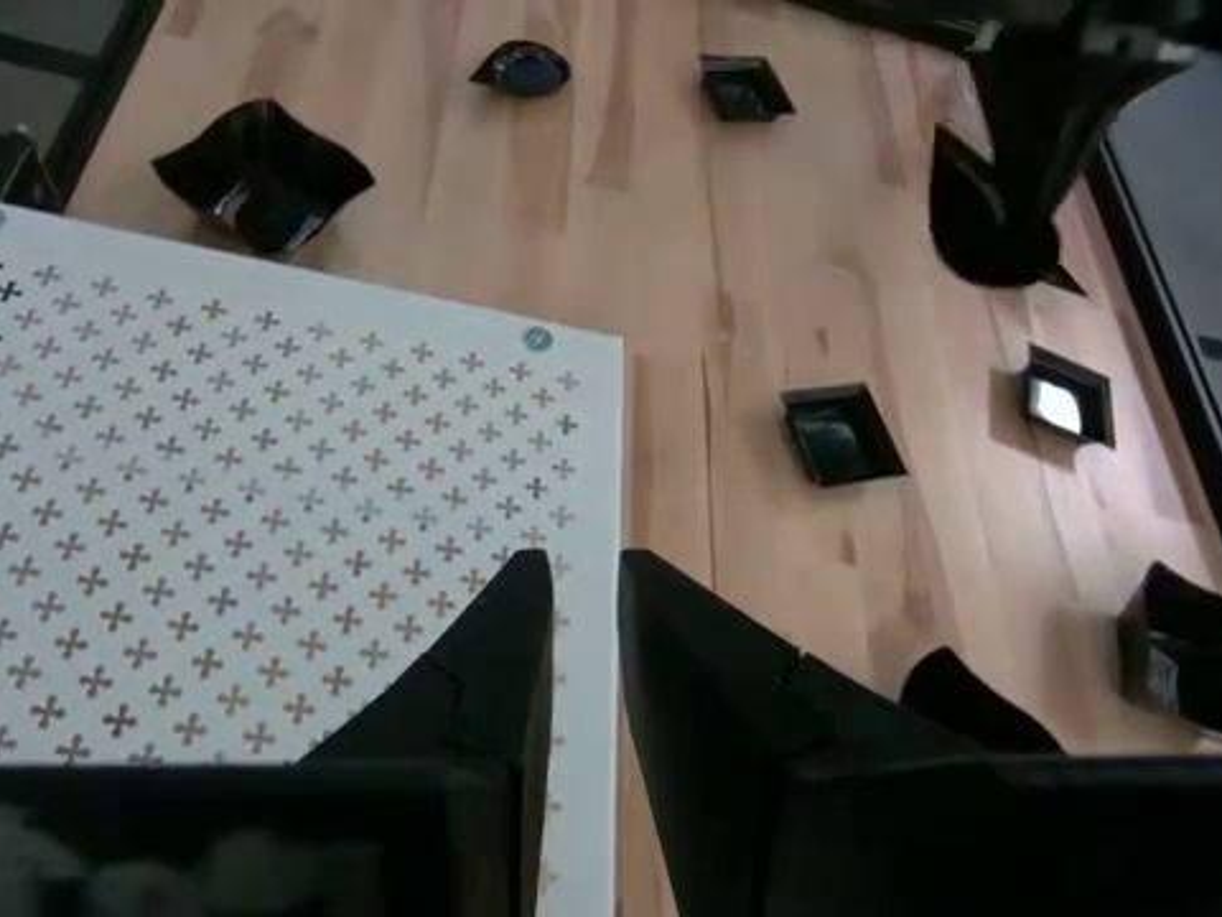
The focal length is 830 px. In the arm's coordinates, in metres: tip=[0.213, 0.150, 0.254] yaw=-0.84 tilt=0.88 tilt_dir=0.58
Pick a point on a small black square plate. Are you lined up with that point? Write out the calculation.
Small black square plate: pixel (836, 424)
Spot straight below the gripper: (484, 747)
Error right in the image: about 0.225 m
Error up in the image: about 0.216 m
Image right, in the arm's axes = (cos(yaw), sin(yaw)) = (cos(-0.84), sin(-0.84)) = (0.667, -0.745)
Image up, in the arm's axes = (-sin(yaw), cos(yaw)) = (0.745, 0.667)
Move = error right * image right + error up * image up = 0.225 * (0.667, -0.745) + 0.216 * (0.745, 0.667) = (0.311, -0.024) m
Target = tip + move = (0.213, 0.150) + (0.311, -0.024) = (0.524, 0.126) m
Length of the move = sqrt(0.311^2 + (-0.024)^2) = 0.312 m
Lined up (within 0.02 m)? 0.312 >= 0.02, so no
